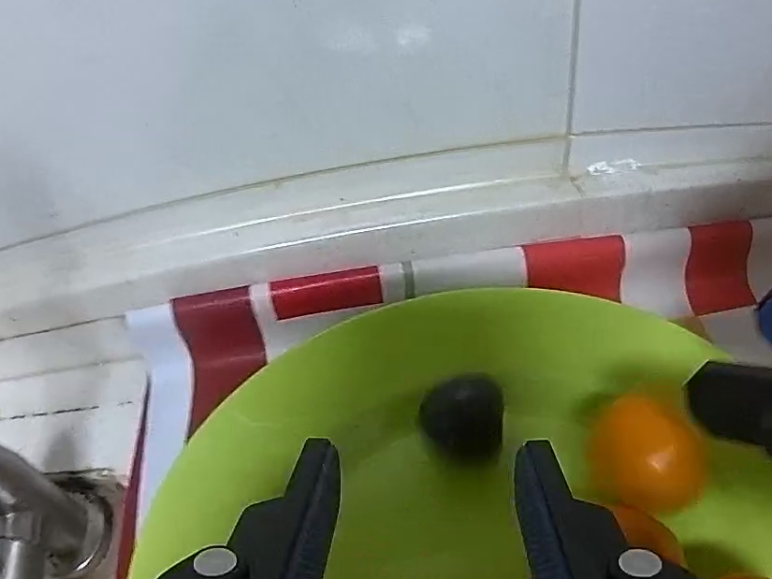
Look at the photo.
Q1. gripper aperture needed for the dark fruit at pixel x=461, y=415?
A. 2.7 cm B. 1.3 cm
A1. A

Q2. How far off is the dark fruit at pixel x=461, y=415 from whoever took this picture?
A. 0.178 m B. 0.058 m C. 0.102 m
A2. A

